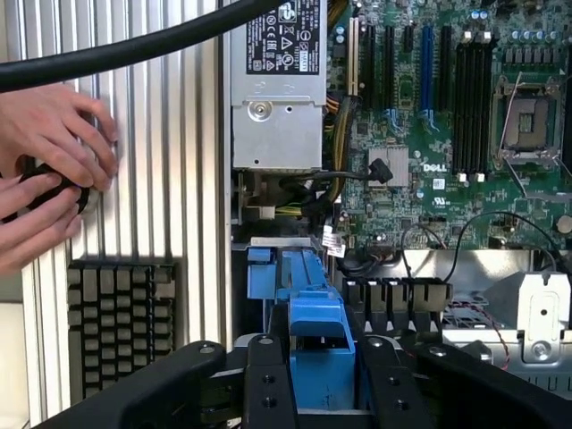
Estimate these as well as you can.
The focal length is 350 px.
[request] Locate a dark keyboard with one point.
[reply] 120,322
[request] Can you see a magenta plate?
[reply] No.
